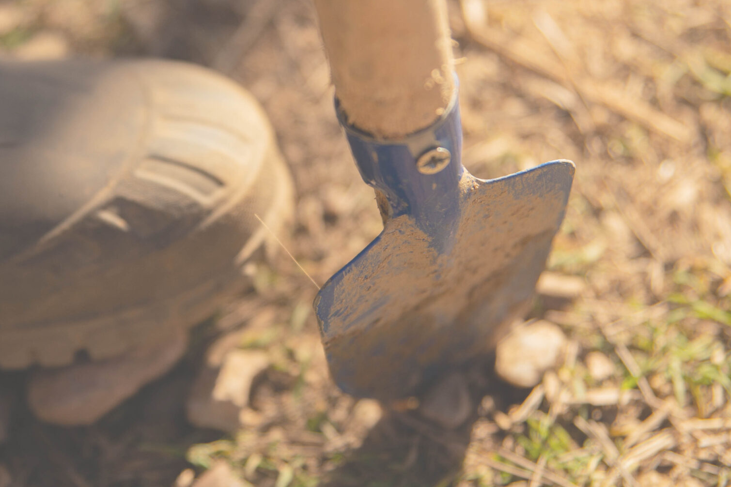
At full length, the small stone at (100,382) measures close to 5.6 cm.
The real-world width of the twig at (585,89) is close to 0.6 cm.
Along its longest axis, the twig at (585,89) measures 10.7 cm.
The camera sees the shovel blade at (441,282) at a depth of 26.0 cm.
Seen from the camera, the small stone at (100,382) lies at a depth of 29.4 cm.
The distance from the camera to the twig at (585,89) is 36.6 cm.
